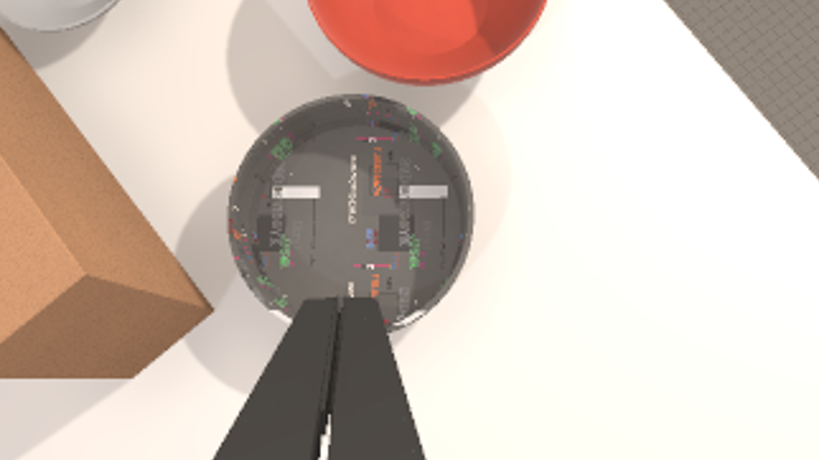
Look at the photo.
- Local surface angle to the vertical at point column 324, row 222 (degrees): 90
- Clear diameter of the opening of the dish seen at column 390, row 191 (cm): 12.5
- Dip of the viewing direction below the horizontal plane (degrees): 80
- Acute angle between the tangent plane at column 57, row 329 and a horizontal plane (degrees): 90
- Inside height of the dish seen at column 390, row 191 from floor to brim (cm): 3.7
